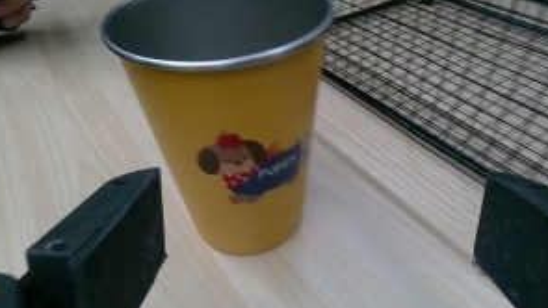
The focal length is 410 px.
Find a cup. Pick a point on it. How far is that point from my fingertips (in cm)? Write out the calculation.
Where the fingertips would meet: at (311, 183), depth ≈ 11.2 cm
Cup: at (225, 114), depth ≈ 13.7 cm
Ahead = object depth - fingertip depth = 13.7 - 11.2 = 2.5 cm
Right of the fingertips ≈ -2.7 cm
Down from the fingertips ≈ -2.2 cm
Total distance = sqrt(ahead^2 + right^2 + down^2) = sqrt(2.5^2 + (-2.7)^2 + (-2.2)^2) = 4.3 cm
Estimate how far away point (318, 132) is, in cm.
27.6
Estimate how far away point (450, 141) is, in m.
0.262
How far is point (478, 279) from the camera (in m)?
0.188
